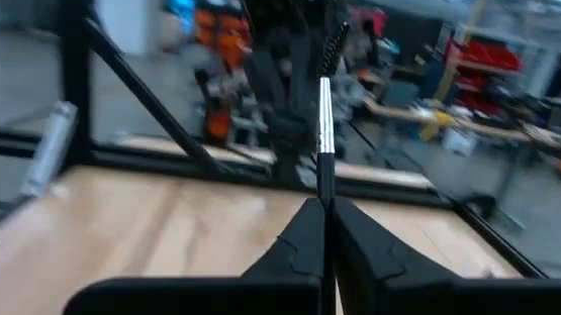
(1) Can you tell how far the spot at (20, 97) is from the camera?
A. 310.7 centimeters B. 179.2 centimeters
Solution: A.
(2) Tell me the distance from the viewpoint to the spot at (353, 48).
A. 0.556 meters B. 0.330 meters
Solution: B.
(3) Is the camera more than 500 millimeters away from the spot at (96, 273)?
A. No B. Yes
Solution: A.
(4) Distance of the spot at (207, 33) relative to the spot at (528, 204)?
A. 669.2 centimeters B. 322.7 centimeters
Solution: B.
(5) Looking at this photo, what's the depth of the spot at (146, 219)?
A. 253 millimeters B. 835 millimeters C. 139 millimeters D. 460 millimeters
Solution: D.
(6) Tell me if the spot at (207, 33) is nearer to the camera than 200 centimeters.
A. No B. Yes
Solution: A.
